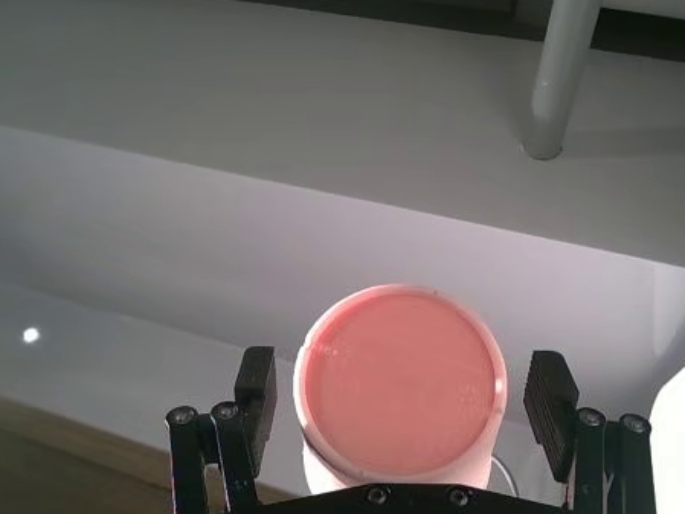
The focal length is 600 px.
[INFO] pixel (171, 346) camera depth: 120.8 cm.
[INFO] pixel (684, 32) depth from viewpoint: 82.3 cm.
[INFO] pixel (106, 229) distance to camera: 98.3 cm.
